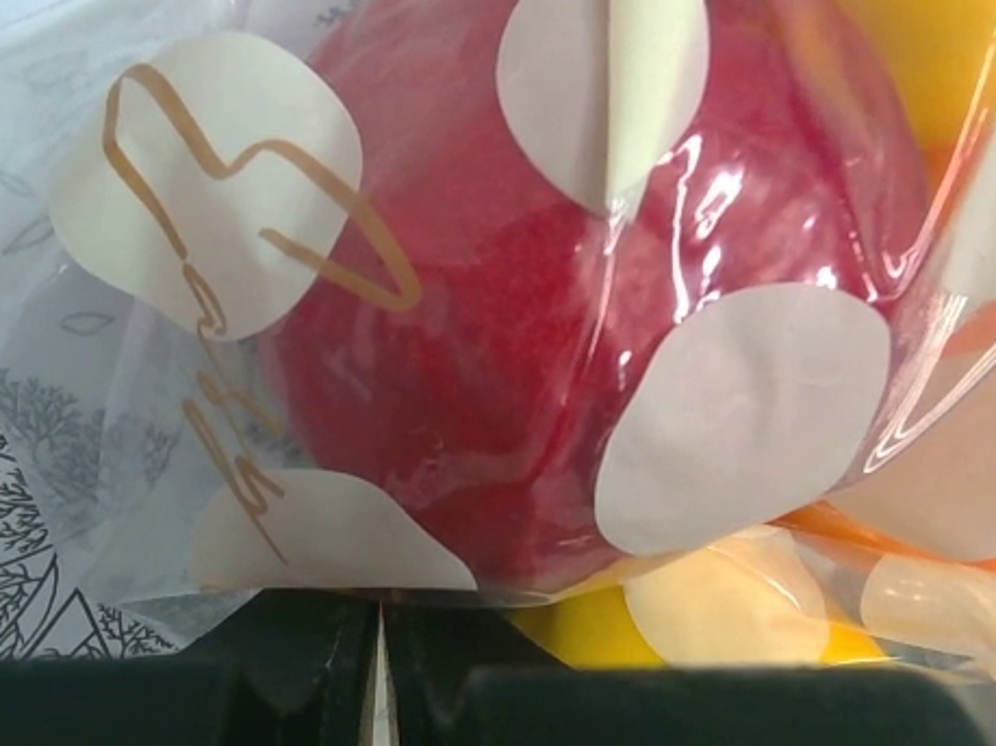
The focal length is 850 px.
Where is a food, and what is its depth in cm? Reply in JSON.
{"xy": [474, 402], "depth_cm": 7.9}
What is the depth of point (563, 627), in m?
0.105
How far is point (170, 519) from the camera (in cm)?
13.0
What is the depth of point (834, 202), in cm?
7.5
